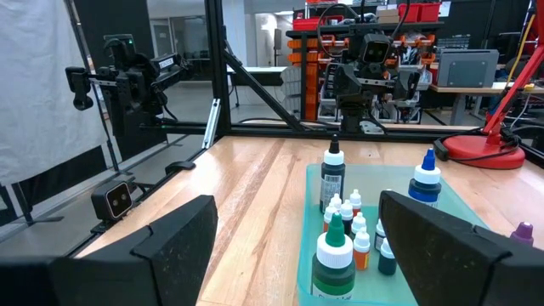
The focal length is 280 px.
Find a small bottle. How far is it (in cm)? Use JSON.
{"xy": [361, 242], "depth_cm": 29.6}
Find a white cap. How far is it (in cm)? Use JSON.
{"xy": [359, 221], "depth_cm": 32.7}
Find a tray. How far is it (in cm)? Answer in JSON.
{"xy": [380, 289], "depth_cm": 28.3}
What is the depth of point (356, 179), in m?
0.41
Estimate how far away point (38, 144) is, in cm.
187.1
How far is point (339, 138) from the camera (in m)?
0.74
